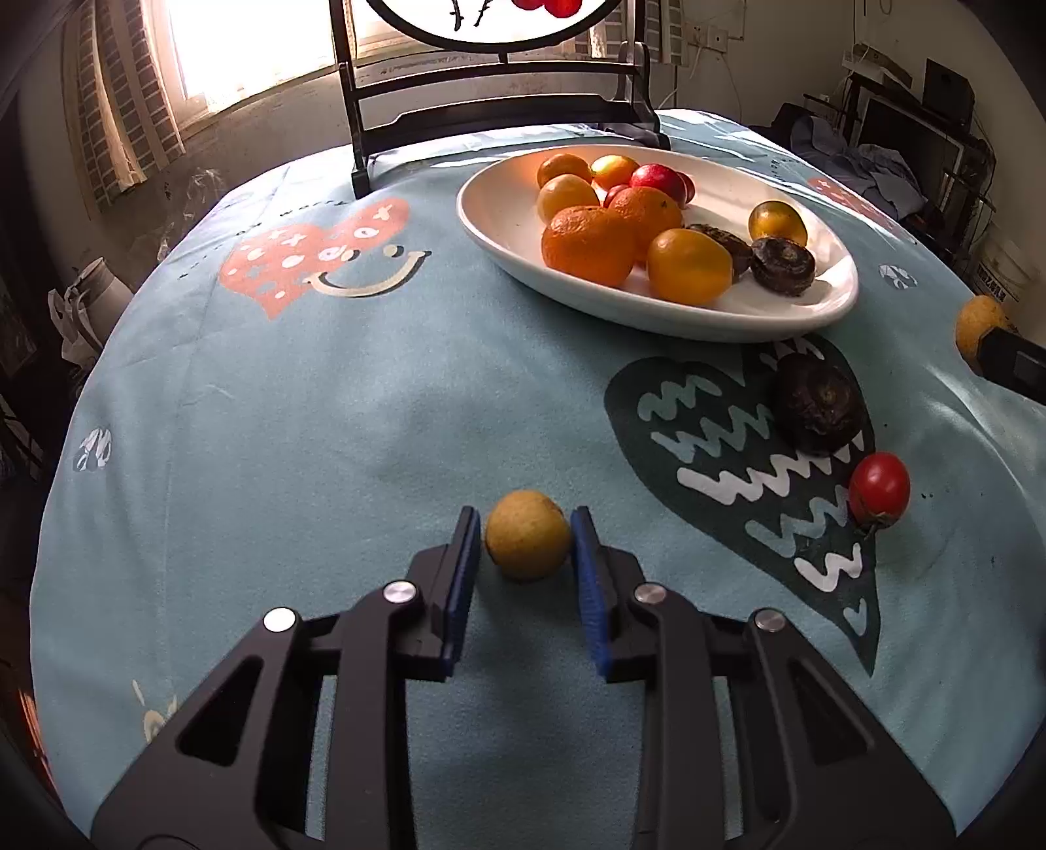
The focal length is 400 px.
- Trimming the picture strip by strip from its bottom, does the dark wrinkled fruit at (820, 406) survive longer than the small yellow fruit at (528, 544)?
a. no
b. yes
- b. yes
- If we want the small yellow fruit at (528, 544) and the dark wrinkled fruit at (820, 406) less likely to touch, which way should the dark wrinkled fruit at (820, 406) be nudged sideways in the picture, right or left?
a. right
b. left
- a. right
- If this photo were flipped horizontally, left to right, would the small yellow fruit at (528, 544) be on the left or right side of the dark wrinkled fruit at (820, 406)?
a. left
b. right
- b. right
